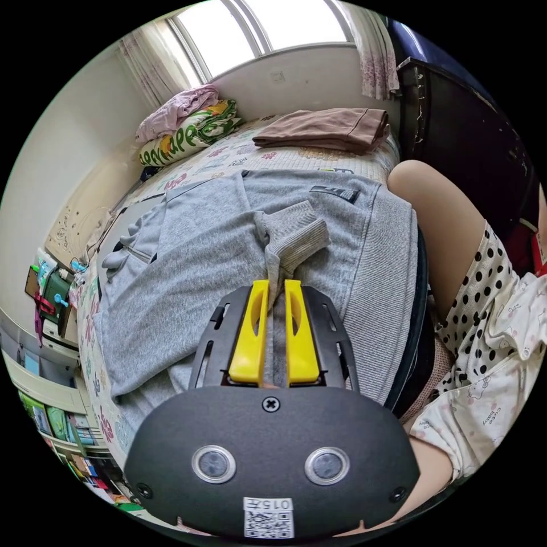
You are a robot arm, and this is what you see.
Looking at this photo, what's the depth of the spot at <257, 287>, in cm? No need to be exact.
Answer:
11 cm
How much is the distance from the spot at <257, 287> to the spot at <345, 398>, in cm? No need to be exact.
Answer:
9 cm
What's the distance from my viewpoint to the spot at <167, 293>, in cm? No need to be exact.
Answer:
23 cm
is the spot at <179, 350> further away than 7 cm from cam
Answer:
yes
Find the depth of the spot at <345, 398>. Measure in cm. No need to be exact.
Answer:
5 cm
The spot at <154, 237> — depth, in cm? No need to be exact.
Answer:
34 cm
